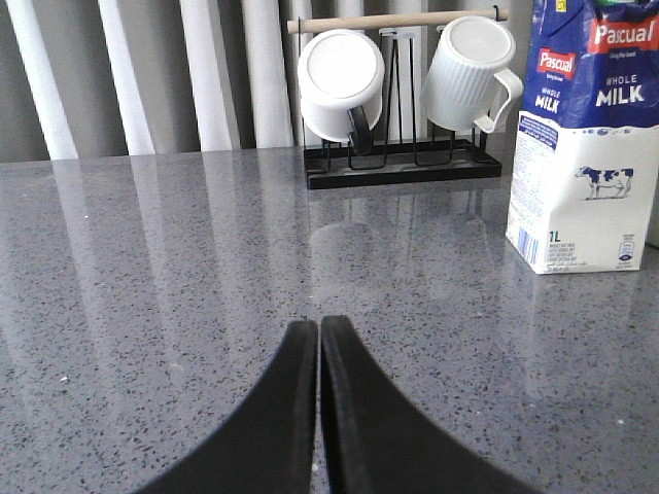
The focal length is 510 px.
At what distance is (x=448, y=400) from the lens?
26.1 cm

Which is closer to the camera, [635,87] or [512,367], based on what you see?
[512,367]

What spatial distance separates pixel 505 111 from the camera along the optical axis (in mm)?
528

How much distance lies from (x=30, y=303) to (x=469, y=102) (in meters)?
0.437

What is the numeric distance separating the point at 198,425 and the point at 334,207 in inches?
11.77

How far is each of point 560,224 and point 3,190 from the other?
2.016 feet

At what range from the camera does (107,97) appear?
0.752 m

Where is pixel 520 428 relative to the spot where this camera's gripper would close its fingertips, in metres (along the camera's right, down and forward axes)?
(0.091, 0.063, 0.126)

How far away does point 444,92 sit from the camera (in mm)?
535

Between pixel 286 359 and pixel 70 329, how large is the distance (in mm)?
297

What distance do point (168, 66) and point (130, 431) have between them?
1.939 feet

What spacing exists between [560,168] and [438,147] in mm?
335

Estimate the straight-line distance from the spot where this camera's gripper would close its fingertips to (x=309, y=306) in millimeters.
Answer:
236

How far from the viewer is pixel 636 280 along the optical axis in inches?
14.10

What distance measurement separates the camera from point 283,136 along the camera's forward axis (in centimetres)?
75.0

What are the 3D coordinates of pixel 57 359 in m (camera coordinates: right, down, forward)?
(-0.165, 0.080, 0.309)

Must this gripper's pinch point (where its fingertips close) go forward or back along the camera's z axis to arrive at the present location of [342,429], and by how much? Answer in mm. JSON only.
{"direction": "back", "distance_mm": 32}

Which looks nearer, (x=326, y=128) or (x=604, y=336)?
(x=604, y=336)

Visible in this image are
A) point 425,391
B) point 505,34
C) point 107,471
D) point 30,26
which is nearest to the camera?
point 107,471

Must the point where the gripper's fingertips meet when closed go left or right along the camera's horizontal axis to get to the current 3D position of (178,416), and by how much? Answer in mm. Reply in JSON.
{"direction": "left", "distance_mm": 77}

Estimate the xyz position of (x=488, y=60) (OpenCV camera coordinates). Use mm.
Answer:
(154, -161, 495)

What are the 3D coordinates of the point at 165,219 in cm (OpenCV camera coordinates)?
(-16.5, -0.7, 51.0)

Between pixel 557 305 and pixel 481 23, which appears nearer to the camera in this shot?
pixel 557 305

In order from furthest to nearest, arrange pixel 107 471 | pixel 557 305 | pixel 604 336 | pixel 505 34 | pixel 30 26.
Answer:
pixel 30 26, pixel 505 34, pixel 557 305, pixel 604 336, pixel 107 471

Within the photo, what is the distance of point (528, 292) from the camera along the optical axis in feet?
1.153

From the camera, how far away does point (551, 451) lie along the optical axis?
0.230 meters

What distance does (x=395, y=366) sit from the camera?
0.942ft
